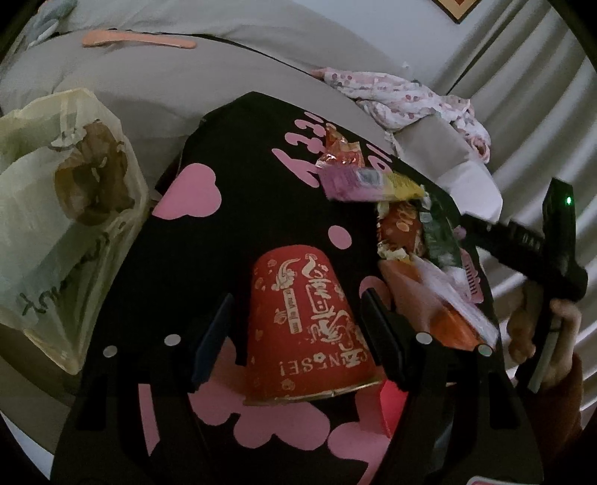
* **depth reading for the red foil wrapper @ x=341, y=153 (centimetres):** 29.1
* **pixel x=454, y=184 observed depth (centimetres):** 48.8
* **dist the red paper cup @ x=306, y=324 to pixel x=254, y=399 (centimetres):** 4.4
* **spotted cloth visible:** true
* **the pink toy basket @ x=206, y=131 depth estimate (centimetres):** no pink toy basket in view
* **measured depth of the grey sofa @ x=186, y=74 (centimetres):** 37.5
